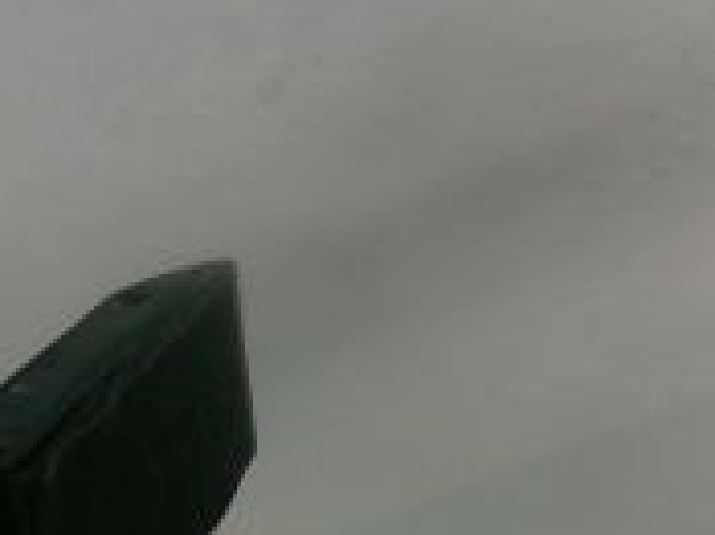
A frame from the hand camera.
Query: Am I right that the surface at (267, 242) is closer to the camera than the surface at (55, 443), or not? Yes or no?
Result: No.
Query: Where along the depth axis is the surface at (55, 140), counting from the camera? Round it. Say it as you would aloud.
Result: Sixteen centimetres.
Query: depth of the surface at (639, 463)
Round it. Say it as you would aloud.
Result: Sixteen centimetres.
